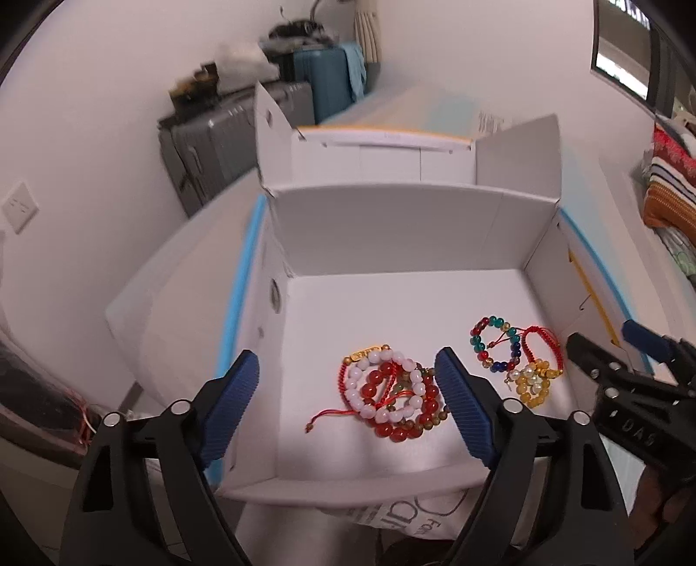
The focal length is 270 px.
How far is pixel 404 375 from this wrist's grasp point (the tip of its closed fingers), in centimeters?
11.7

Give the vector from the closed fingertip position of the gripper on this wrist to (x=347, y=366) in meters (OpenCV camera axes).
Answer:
(0.002, 0.041, 0.115)

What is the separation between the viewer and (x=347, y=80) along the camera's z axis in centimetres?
80.6

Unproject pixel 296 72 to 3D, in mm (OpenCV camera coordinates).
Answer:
(-165, -715, 677)

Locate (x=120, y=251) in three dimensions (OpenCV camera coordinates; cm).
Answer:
(-65.2, -10.1, 56.7)

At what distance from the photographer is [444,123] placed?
0.722 m

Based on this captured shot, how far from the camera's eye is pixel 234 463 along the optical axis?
0.115 meters

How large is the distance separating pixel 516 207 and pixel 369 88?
1169 millimetres

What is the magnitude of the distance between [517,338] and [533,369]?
1.57 inches

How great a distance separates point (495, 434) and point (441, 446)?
0.173 m

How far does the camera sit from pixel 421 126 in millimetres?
693

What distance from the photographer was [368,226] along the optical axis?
0.265 m

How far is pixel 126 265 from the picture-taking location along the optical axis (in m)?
0.601

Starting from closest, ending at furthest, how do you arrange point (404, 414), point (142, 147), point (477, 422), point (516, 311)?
point (477, 422), point (404, 414), point (516, 311), point (142, 147)

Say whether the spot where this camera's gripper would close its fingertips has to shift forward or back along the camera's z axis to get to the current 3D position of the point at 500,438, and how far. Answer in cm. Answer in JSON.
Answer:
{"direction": "back", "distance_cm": 7.1}

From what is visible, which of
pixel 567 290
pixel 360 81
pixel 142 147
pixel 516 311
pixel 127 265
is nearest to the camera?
pixel 567 290

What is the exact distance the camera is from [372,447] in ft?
0.657

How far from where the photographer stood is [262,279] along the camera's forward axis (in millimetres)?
211

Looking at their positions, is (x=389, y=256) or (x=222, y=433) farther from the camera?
(x=389, y=256)

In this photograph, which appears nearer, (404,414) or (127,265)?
(404,414)

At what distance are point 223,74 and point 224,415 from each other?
78.6 cm

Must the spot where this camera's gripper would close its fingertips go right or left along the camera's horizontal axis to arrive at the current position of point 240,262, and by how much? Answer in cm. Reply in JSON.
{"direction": "left", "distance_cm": 7.1}

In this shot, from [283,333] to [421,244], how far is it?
0.177 m

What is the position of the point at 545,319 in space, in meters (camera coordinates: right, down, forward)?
(0.256, 0.043, 0.271)

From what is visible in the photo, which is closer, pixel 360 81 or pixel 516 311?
pixel 516 311

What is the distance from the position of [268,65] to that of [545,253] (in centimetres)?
80.6

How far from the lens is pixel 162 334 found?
0.272 meters
